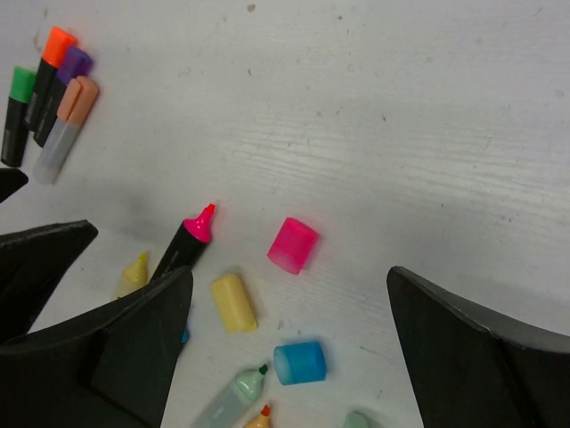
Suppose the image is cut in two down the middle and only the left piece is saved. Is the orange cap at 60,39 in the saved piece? Yes
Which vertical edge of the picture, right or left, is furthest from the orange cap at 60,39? Right
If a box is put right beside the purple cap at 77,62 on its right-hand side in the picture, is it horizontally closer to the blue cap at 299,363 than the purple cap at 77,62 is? Yes
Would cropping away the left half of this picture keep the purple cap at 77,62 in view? No
